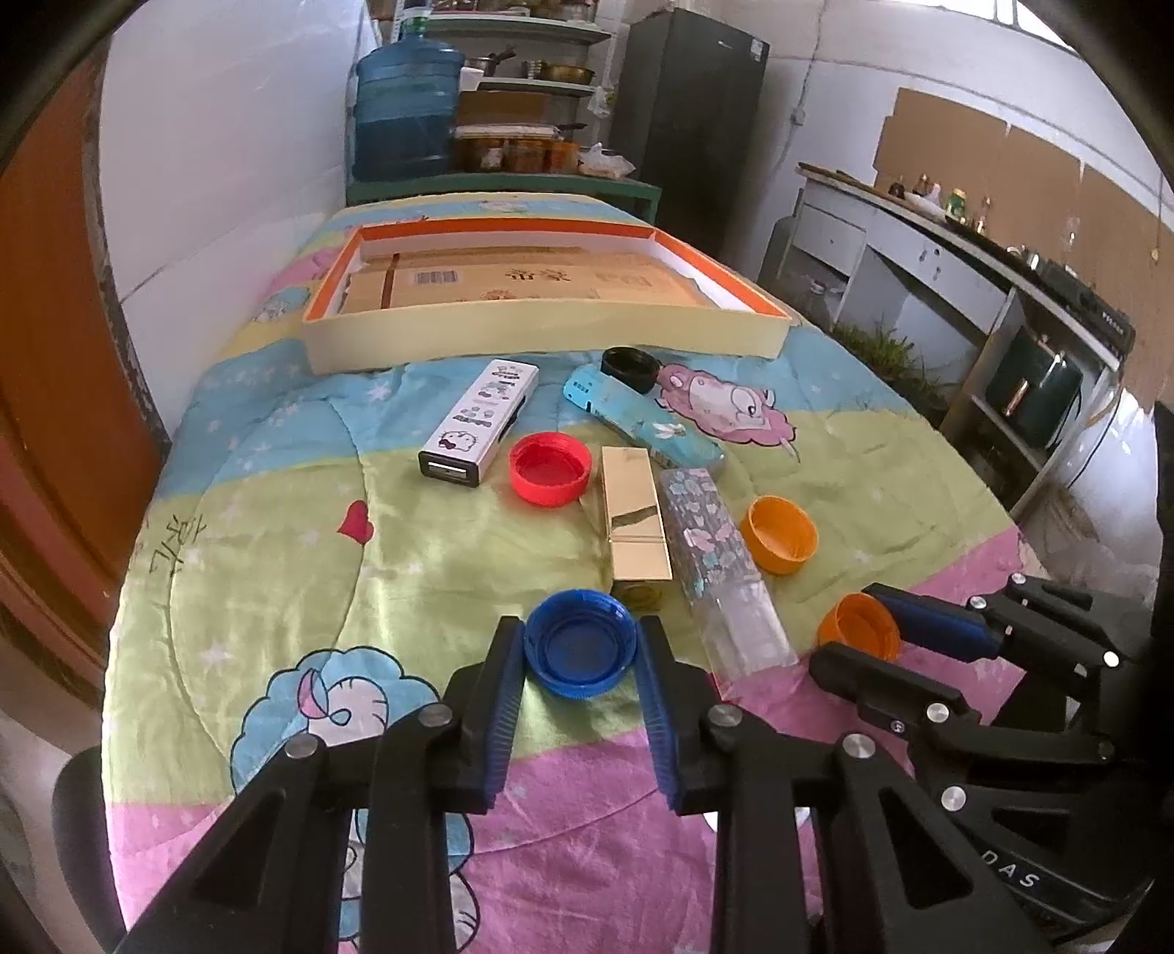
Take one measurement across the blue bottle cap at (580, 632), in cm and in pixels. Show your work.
Actual span ~ 3.1 cm
Edge pixels: (580, 589), (580, 700)
Apparent span = 700 - 589 = 111 px
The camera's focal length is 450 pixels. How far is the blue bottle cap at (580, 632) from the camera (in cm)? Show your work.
Depth = focal length * actual span / apparent span = 450 * 3.1 / 111 = 12.6 cm
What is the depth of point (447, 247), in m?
0.356
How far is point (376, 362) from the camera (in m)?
0.205
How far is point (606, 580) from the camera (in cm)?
14.5
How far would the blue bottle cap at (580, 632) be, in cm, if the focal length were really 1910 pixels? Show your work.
Depth = focal length * actual span / apparent span = 1910 * 3.1 / 111 = 53.3 cm
